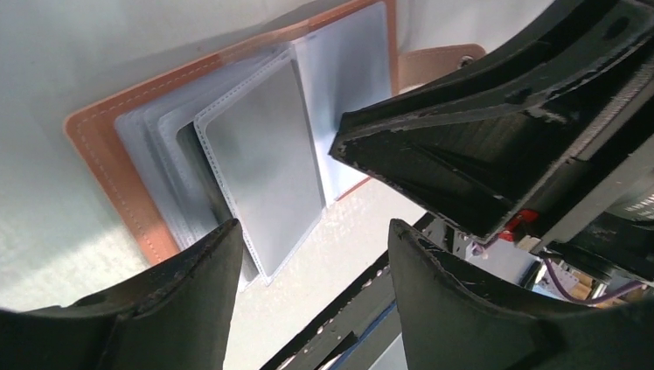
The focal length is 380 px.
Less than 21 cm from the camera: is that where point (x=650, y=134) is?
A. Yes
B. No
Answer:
A.
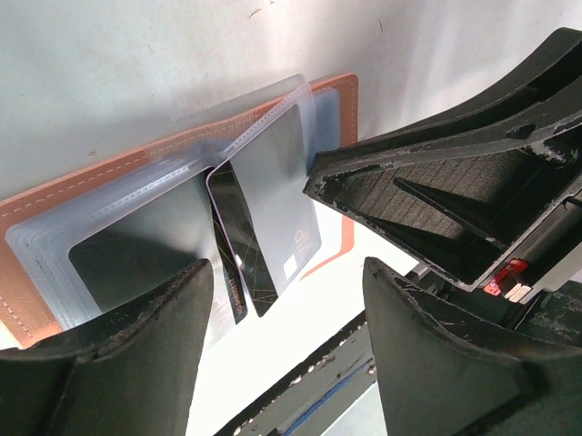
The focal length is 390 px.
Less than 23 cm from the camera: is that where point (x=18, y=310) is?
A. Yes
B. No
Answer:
A.
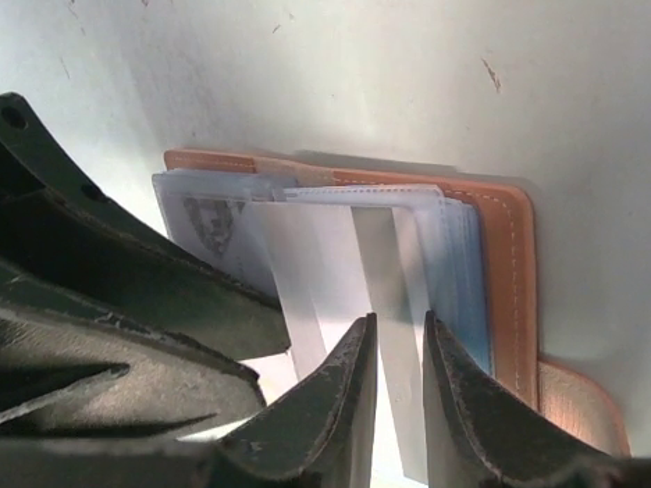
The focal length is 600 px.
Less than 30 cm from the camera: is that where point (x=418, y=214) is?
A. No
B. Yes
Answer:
B.
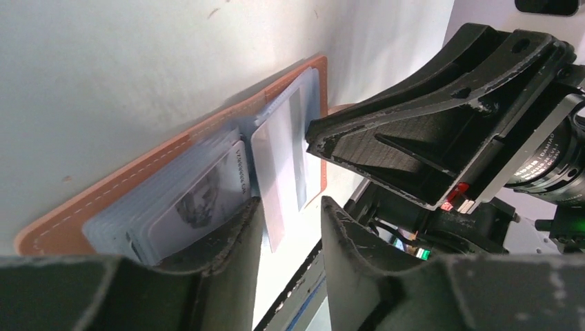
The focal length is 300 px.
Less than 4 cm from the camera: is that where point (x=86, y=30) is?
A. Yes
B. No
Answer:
B.
